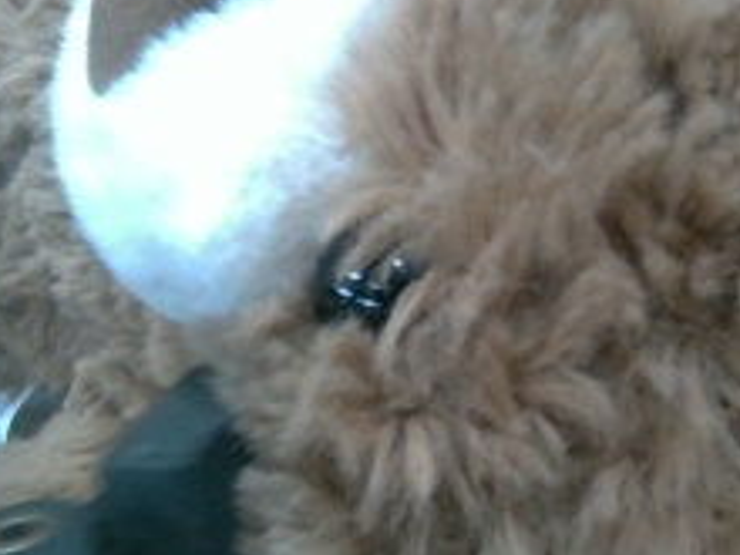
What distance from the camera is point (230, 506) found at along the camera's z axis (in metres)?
0.080

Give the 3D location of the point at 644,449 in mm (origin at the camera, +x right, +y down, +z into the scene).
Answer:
(26, 17, 67)

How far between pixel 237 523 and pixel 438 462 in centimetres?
2.4

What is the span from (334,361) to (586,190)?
1.22 inches

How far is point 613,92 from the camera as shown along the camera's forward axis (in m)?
0.070

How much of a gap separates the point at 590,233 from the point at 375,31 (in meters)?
0.033

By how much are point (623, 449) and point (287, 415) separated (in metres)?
0.035

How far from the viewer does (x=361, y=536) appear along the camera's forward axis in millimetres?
75

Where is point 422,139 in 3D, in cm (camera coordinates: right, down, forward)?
(0.6, -1.4, 7.8)

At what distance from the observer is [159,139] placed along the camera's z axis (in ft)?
0.301

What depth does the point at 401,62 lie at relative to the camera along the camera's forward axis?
3.18 inches

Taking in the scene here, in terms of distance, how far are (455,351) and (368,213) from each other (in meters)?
0.018

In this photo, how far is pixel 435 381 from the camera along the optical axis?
0.239 ft

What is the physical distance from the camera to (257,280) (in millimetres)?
86

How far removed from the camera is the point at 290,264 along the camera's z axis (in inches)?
3.31

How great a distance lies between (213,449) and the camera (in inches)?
3.08

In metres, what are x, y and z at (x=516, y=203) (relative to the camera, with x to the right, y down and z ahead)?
(0.015, -0.007, 0.072)
